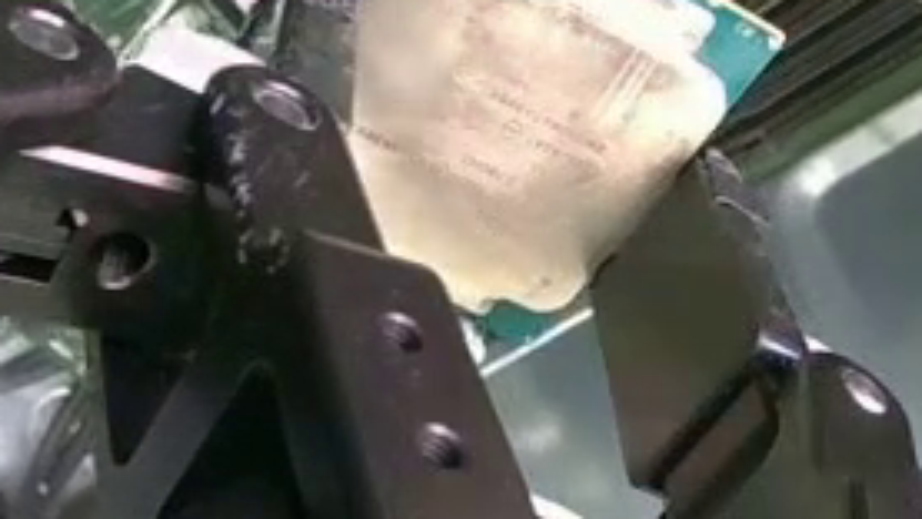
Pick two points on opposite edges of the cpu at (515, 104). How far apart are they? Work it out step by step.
Physical size ≈ 4.1 cm
Edge pixels: (352, 7), (658, 190)
Size in the image = √((658 − 352)² + (190 − 7)²) = 357 px
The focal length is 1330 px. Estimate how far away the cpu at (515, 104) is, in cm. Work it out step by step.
Depth = focal length × physical size / size in the image = 1330 × 4.1 / 357 = 15.3 cm
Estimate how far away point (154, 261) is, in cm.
10.7
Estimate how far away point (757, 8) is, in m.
0.269
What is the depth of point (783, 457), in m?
0.111
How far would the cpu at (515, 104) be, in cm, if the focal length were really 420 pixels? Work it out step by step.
Depth = focal length × physical size / size in the image = 420 × 4.1 / 357 = 4.8 cm
